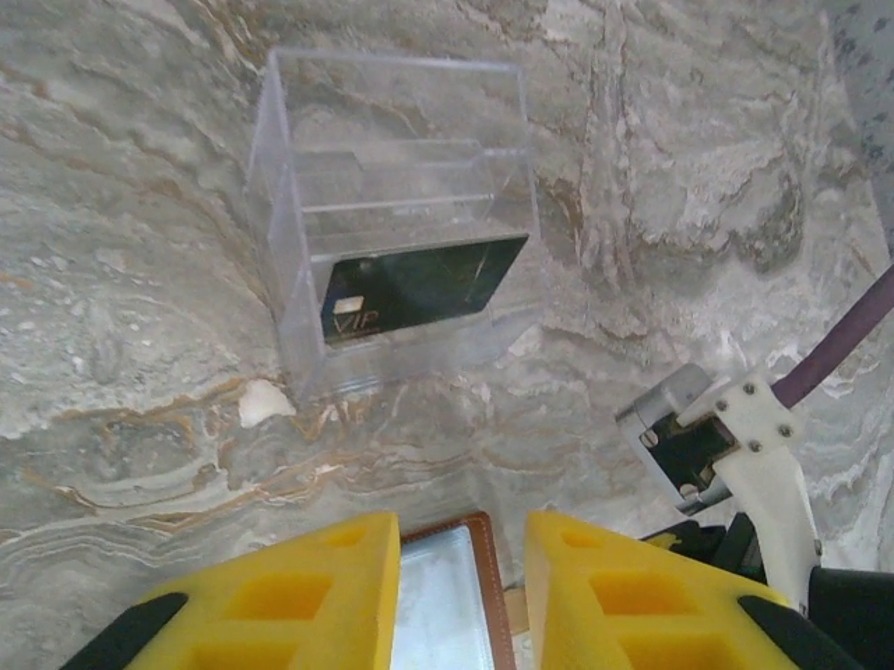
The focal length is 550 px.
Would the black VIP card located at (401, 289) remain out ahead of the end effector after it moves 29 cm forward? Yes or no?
No.

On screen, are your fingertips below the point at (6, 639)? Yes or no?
No.

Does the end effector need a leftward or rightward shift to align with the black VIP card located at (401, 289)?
Left.

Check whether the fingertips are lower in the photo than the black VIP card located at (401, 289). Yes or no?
Yes.

